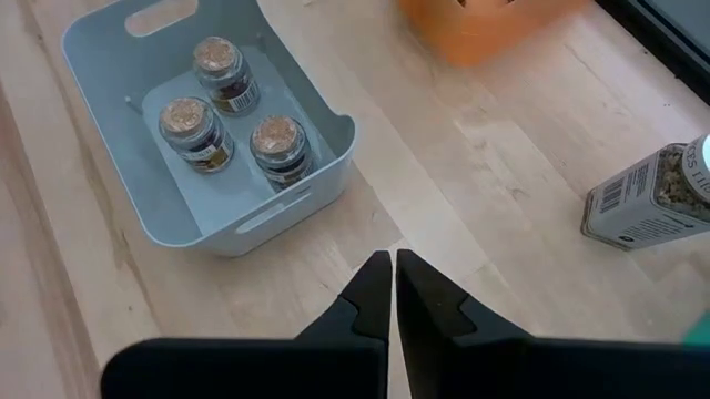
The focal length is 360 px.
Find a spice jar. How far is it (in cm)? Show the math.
Location: (223, 71)
Edges: (205, 89), (246, 62)
Span in the image = √((246 − 205)² + (89 − 62)²) = 49 px
Physical span ≈ 3.7 cm
Distance from the camera = focal length × physical span ÷ span in the image = 360 × 3.7 ÷ 49 = 27.2 cm
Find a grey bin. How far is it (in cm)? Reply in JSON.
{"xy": [217, 212], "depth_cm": 28.5}
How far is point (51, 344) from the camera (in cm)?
25.3
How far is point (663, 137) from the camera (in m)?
0.307
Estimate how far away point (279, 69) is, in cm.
32.2
